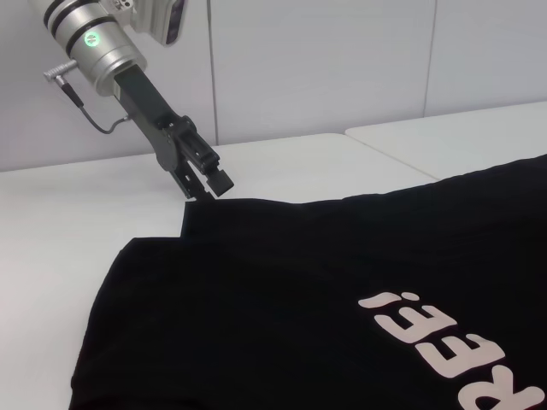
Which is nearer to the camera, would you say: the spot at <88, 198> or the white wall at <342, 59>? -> The spot at <88, 198> is nearer the lens.
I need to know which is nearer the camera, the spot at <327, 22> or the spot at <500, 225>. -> the spot at <500, 225>
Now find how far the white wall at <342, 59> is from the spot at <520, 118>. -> Roughly 347 millimetres in a straight line.
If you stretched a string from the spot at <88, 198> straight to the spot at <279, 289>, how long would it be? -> approx 307 millimetres
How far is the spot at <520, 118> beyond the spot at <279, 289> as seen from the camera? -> Close to 514 millimetres.
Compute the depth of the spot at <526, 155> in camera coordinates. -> Its depth is about 734 millimetres.
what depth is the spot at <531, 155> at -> It's roughly 738 millimetres from the lens.
